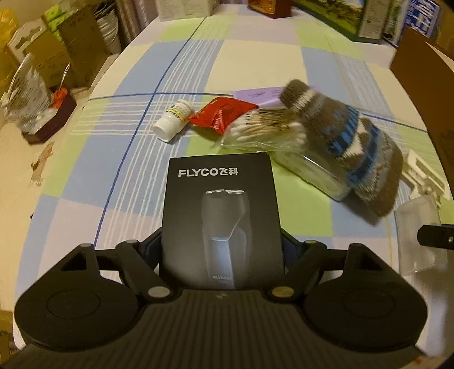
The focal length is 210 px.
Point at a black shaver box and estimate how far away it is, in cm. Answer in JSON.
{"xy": [221, 227], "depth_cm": 13.0}
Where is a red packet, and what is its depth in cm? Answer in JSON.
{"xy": [221, 110], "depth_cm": 20.6}
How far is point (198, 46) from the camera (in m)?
0.328
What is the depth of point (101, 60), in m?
0.917
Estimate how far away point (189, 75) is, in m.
0.286
